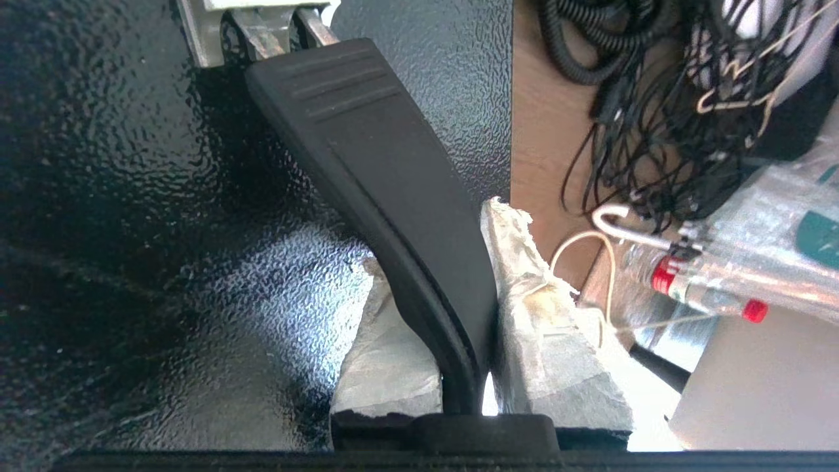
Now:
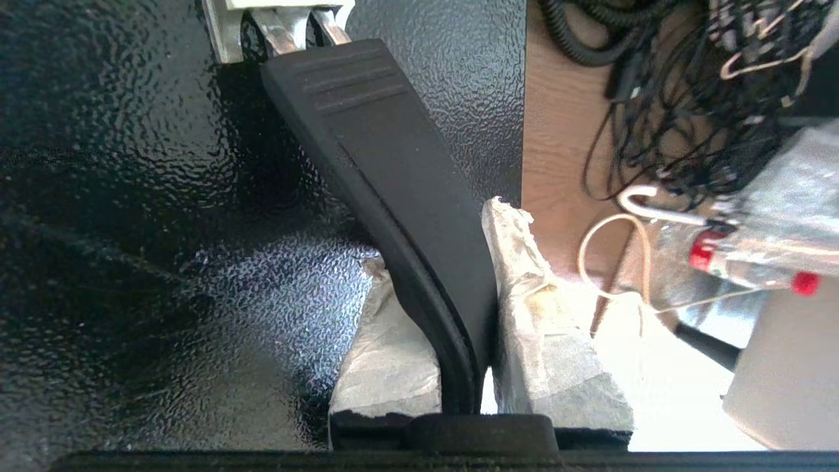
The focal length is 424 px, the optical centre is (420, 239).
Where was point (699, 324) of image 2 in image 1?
[652, 346]
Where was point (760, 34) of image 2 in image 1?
[734, 74]
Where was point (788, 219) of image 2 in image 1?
[746, 249]
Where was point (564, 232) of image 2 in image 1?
[538, 243]
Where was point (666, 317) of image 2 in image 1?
[623, 337]
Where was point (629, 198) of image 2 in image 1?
[602, 216]
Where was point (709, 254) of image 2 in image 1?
[671, 277]
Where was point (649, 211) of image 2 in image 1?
[619, 231]
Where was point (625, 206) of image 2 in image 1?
[597, 224]
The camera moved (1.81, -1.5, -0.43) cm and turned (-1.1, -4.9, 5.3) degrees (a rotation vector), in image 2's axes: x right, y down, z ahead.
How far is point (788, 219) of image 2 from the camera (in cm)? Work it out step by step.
In image 1: (746, 249)
Lens distortion: small
Corrected for the turn = (746, 249) rotated by (1.1, 4.9, -5.3) degrees = (807, 207)
Parallax in x = 807 - 788 = 19 px
Pixels from centre = 807 - 420 = 387 px
Depth = (focal length * move right - pixels from centre * move ahead) / parallax = (424 * 1.81 - 387 * (-0.43)) / 19 = (767.44 - (-166.41)) / 19 = 933.85 / 19 = 49.1 cm
